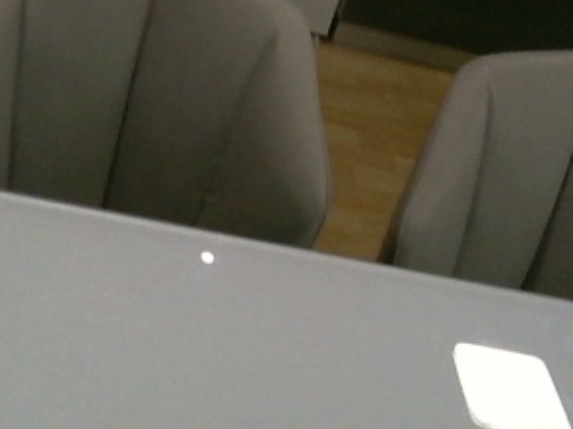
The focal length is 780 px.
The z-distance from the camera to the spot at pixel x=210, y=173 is 893 mm.
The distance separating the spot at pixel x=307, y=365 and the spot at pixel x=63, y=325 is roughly 201 mm.
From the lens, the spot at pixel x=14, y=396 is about 524 mm away.
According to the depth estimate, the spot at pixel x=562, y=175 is 982 mm from the camera.
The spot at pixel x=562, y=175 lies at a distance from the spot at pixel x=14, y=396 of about 715 mm.
